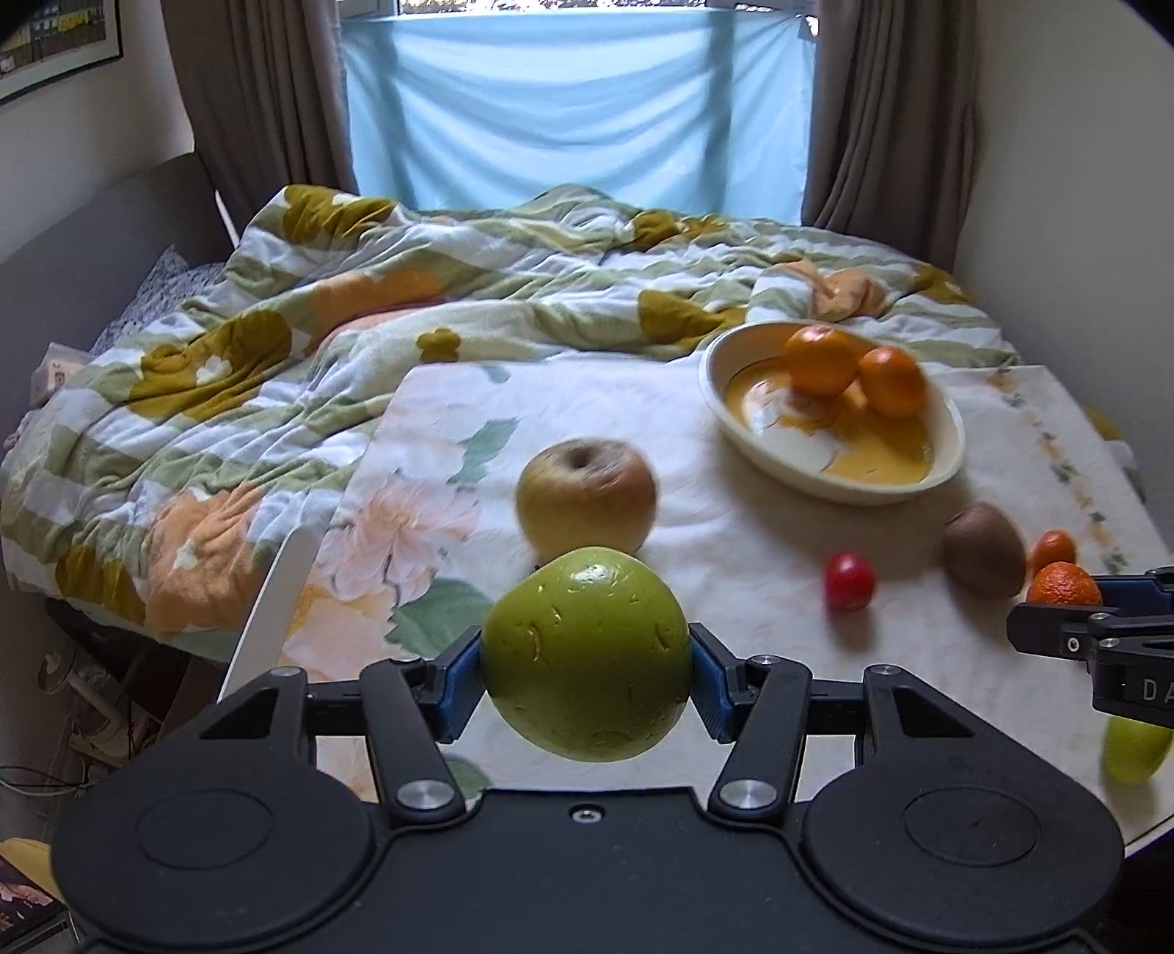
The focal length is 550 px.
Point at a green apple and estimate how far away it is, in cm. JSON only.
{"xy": [585, 650], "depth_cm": 11.2}
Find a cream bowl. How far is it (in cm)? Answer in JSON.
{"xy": [743, 346], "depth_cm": 40.2}
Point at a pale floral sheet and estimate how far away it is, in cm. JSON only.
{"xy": [422, 544], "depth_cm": 30.5}
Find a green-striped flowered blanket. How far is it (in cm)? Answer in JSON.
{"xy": [156, 488], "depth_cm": 60.9}
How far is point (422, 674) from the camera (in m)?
0.104
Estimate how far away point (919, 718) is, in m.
0.076
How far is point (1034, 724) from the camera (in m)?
0.206
